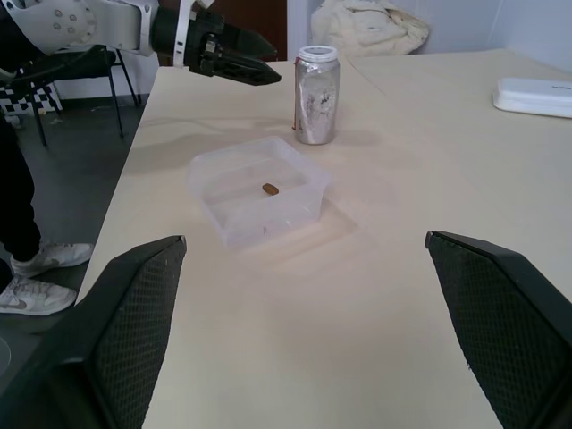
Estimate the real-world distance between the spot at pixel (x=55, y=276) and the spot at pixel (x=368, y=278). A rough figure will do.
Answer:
1278 mm
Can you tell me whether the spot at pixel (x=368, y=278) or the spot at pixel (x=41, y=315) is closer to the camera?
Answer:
the spot at pixel (x=368, y=278)
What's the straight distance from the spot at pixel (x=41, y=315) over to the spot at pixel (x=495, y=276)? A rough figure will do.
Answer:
1348 mm
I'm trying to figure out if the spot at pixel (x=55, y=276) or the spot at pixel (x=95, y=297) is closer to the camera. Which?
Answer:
the spot at pixel (x=95, y=297)
